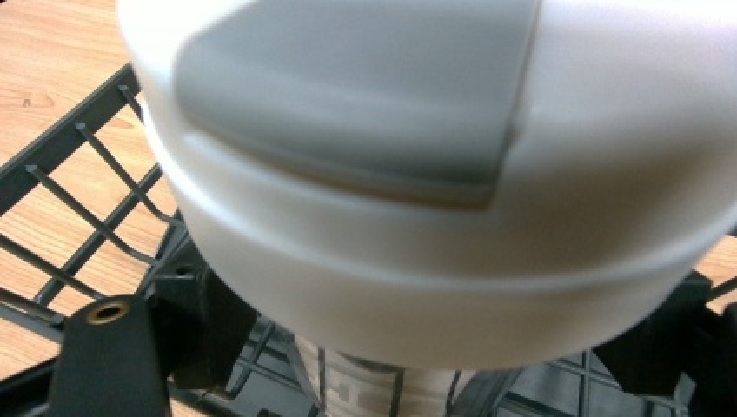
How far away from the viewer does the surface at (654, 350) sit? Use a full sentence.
Relative to the camera, the surface at (654, 350) sits at a depth of 0.069m.
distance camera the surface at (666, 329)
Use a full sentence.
Relative to the camera, the surface at (666, 329) sits at a depth of 0.067m.
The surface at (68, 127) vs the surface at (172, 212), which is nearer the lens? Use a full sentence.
In the comparison between the surface at (68, 127) and the surface at (172, 212), the closer to the camera is the surface at (68, 127).
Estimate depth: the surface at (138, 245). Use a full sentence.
Seen from the camera, the surface at (138, 245) lies at a depth of 0.208m.
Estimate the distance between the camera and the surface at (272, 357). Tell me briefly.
The surface at (272, 357) appears at a camera distance of 0.163m.
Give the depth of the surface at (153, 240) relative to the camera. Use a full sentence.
The camera sees the surface at (153, 240) at a depth of 0.210m.
